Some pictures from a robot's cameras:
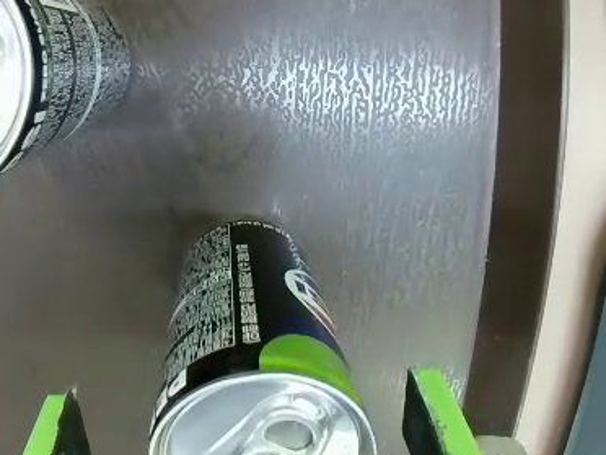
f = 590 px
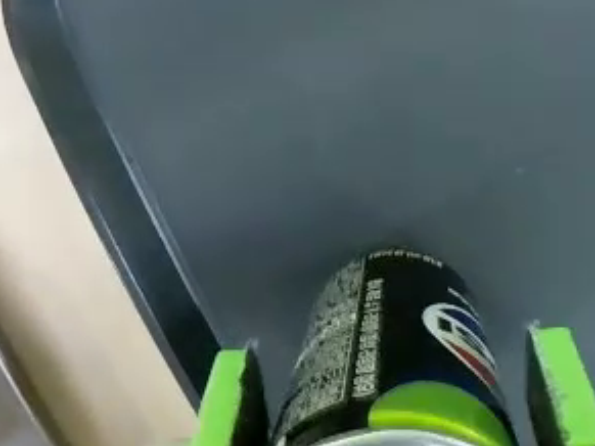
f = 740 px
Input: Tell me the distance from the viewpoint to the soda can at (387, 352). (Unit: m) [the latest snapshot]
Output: 0.131 m or so.
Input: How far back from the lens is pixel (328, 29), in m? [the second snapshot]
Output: 0.211 m.
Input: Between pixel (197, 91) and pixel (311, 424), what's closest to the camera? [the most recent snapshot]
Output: Closer: pixel (311, 424)
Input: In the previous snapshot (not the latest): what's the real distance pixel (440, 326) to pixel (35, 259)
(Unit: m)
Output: approx 0.177 m
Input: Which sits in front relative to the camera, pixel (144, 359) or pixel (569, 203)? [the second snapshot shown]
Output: That would be pixel (569, 203).
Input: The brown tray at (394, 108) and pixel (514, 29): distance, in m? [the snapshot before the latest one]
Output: The distance is about 0.060 m.
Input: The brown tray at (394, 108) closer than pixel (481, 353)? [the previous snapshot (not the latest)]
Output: yes
